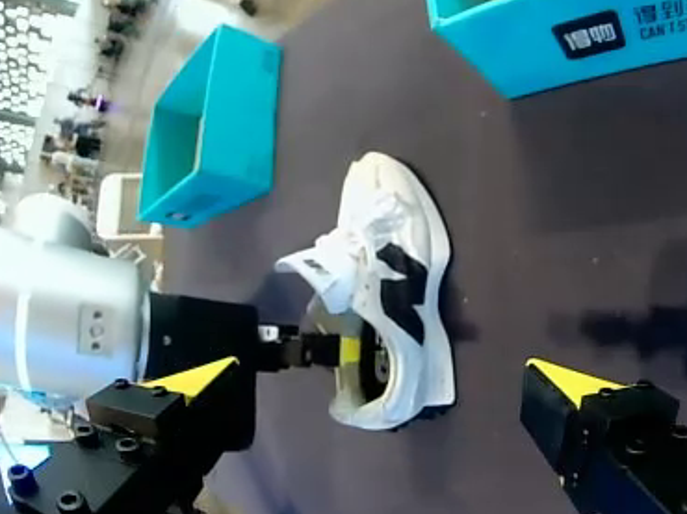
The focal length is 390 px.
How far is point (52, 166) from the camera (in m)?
4.62
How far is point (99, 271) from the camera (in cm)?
18.5
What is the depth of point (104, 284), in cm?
18.3
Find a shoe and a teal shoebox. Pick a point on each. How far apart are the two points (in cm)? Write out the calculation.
Shoe: at (377, 268), depth ≈ 35.1 cm
Teal shoebox: at (212, 134), depth ≈ 55.2 cm
Difference across the image ≈ 31.5 cm
Depth difference = 55.2 − 35.1 = 20.1 cm
Total distance = √(difference across the image² + depth difference²) = √(31.5² + 20.1²) = 37.4 cm
